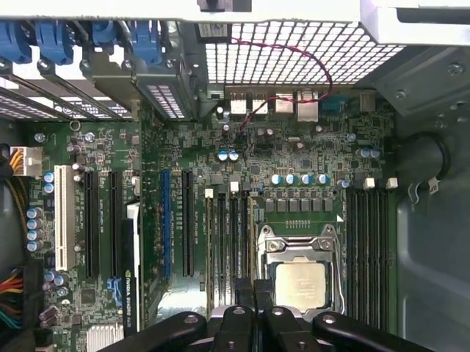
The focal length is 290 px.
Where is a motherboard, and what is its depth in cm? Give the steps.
Location: (232, 204)
Edge pixels: (32, 240), (384, 188)
Size in the image = sqrt((384 - 32)^2 + (240 - 188)^2) = 356 px
True size: about 30.0 cm
Depth = focal length * true size / size in the image = 290 * 30.0 / 356 = 24.4 cm
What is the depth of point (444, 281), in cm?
21.1
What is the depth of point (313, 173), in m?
0.26
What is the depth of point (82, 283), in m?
0.25
